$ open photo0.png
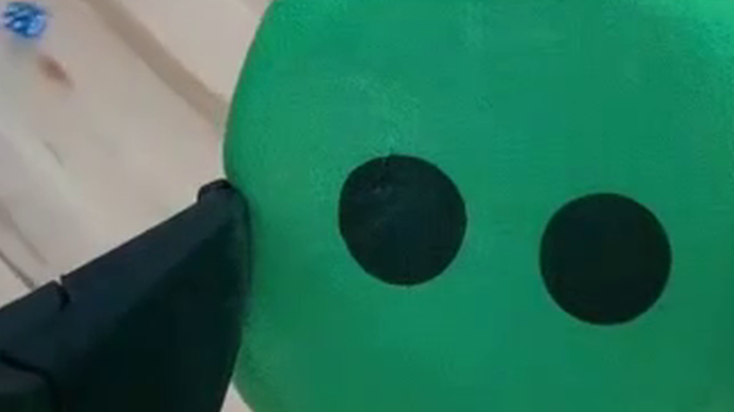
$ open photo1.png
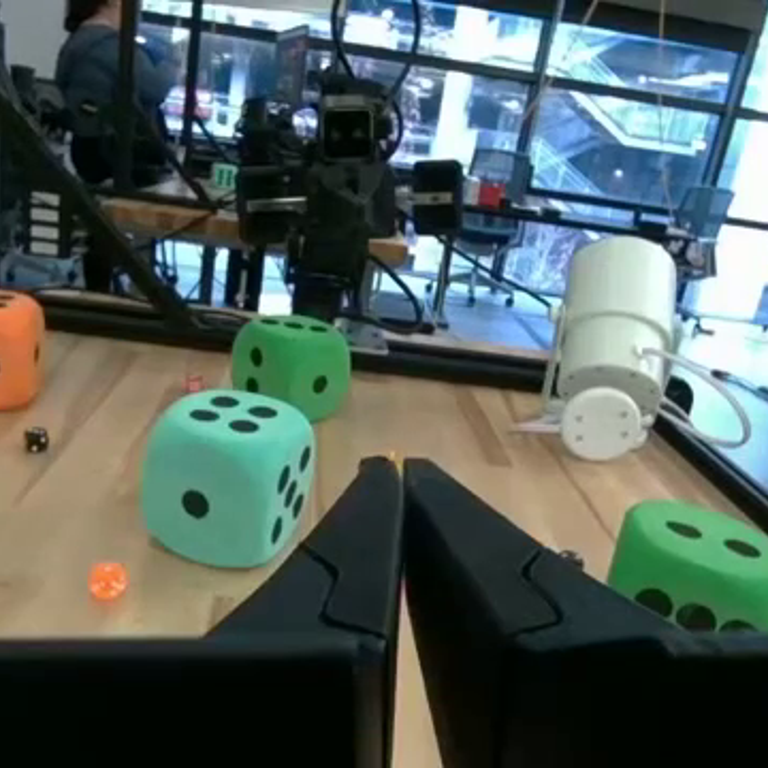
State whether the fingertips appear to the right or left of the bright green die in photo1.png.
left
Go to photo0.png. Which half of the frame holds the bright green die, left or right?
right
